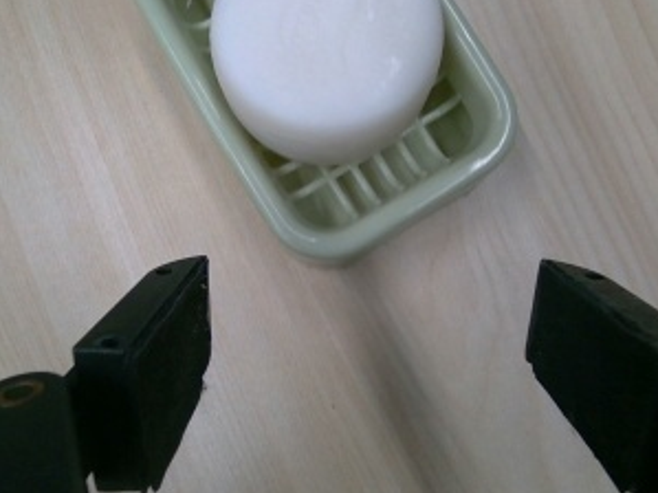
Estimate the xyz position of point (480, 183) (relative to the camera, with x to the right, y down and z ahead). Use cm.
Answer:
(5.6, -2.3, 17.7)

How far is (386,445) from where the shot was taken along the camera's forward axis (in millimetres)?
172

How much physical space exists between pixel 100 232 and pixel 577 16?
196mm

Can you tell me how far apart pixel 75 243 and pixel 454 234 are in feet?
0.462

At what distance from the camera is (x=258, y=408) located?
0.568 feet

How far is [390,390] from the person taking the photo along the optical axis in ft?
0.568

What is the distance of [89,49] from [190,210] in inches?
2.94

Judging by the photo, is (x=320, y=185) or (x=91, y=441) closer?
(x=91, y=441)

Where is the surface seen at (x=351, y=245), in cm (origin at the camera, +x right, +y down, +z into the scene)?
(0.6, 0.0, 14.2)

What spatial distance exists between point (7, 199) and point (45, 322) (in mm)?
49

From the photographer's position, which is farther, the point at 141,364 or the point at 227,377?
the point at 227,377

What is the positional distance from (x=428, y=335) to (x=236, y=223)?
0.081 m

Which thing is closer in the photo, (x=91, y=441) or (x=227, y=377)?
(x=91, y=441)

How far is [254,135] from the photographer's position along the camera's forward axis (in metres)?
0.136

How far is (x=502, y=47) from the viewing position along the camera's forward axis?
0.591ft

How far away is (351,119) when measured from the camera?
0.406 ft

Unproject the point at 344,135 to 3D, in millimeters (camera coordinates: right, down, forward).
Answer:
(4, -29, 125)

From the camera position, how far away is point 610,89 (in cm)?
17.8

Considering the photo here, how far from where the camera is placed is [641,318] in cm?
7.2

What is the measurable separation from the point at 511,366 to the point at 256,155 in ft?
0.382

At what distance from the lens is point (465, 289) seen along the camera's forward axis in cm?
17.5
